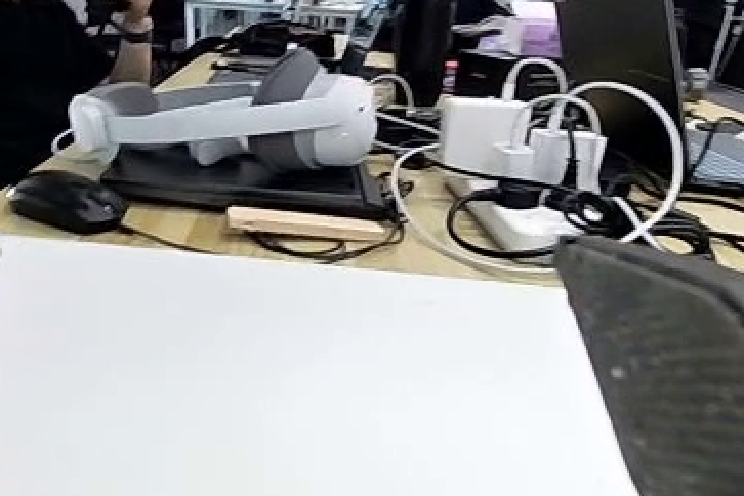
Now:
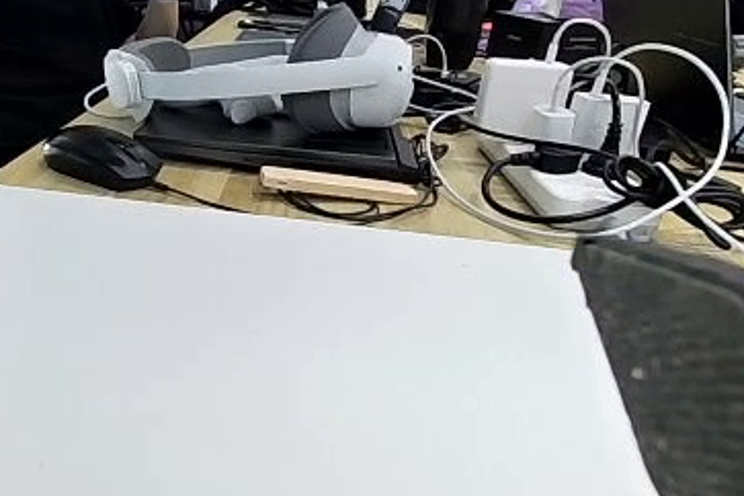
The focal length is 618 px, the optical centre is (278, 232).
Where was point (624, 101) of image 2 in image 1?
[579, 137]
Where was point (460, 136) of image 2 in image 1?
[426, 172]
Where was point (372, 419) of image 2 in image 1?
[334, 463]
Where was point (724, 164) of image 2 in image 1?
[682, 196]
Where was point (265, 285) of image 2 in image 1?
[229, 328]
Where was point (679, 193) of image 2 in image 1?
[636, 227]
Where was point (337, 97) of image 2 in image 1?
[301, 138]
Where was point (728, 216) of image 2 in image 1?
[687, 247]
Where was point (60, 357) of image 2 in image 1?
[15, 411]
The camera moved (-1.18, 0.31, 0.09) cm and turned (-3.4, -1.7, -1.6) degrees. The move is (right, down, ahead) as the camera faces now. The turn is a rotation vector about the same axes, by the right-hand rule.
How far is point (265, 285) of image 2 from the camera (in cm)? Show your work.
Match in image 1: (229, 328)
Lens distortion: small
Corrected for the turn = (229, 328) rotated by (3.4, 1.7, 1.6) degrees = (246, 289)
Parallax in x = 246 - 265 = -19 px
Pixels from centre = 246 - 278 = -32 px
Depth = (focal length * move right - pixels from centre * move ahead) / parallax = (618 * (-1.18) - (-32) * 0.09) / (-19) = (-729.24 - (-2.88)) / (-19) = -726.36 / (-19) = 38.2 cm
